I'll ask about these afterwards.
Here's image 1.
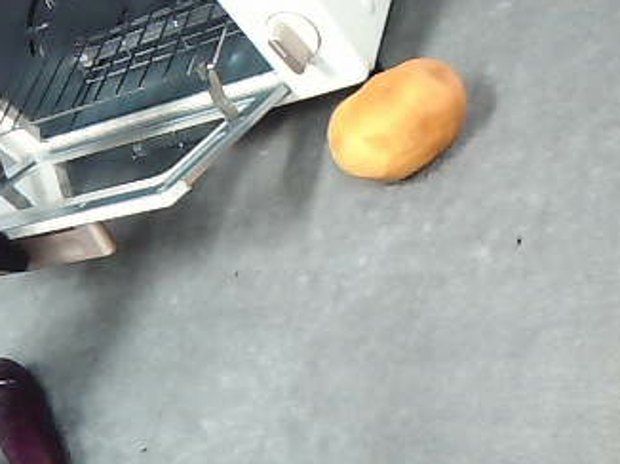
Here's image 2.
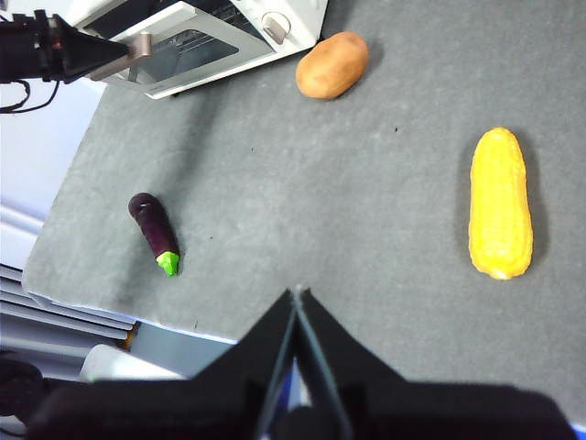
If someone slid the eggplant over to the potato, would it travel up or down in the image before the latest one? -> up
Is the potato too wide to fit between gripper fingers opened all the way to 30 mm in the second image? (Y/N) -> Y
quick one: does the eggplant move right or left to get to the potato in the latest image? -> right
